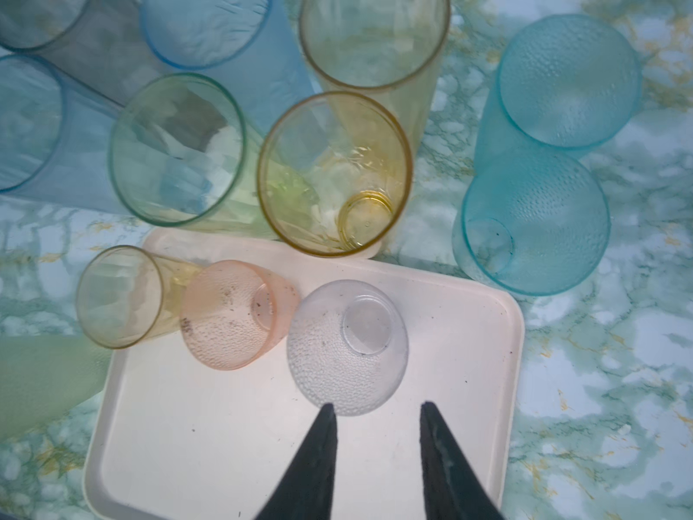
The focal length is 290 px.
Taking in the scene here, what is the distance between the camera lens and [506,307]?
0.814ft

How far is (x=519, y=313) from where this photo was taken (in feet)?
0.78

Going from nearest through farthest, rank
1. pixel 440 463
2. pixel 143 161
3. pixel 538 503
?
1. pixel 440 463
2. pixel 143 161
3. pixel 538 503

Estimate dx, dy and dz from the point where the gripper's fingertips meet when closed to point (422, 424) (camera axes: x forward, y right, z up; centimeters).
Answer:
(-0.8, 1.4, 0.1)

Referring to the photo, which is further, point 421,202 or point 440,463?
point 421,202

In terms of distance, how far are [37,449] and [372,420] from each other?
0.35m

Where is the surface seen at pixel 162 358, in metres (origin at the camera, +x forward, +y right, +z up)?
(0.318, -0.184, -0.093)

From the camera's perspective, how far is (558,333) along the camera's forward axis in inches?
9.55

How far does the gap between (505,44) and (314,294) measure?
0.988ft

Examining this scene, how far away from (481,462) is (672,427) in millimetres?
160

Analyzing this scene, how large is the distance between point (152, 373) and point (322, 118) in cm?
29.9

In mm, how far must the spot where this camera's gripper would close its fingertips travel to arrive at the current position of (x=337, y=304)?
93

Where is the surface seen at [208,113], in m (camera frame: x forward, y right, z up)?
(0.186, -0.083, 0.084)

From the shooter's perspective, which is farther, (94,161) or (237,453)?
(237,453)

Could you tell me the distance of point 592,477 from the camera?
0.749 feet

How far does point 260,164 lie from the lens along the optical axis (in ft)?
0.52

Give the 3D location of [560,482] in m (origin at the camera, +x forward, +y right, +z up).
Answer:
(0.233, 0.182, -0.177)

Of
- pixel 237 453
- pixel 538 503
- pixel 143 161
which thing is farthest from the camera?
pixel 237 453

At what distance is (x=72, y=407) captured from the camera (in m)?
0.34

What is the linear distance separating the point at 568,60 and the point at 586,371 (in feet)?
0.76

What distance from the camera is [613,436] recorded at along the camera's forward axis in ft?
0.74

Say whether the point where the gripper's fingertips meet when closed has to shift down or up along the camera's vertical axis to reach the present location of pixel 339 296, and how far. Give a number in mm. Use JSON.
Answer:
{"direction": "up", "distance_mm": 27}

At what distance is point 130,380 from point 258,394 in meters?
0.14

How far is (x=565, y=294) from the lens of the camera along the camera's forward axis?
0.24m

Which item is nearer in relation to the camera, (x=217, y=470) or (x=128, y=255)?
(x=128, y=255)

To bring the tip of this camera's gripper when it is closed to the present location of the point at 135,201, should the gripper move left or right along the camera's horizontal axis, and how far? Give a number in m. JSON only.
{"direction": "left", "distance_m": 0.129}

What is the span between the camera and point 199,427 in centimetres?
30.4
